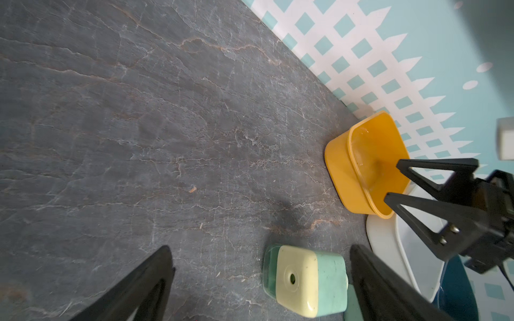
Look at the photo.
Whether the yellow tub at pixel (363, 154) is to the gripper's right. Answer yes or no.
yes

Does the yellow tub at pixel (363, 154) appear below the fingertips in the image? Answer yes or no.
no

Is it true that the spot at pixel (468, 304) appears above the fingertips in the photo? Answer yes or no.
no

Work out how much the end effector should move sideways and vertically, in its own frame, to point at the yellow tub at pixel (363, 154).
right: 0.254 m, down: 0.107 m

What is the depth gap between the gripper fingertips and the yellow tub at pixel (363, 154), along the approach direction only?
0.329 m

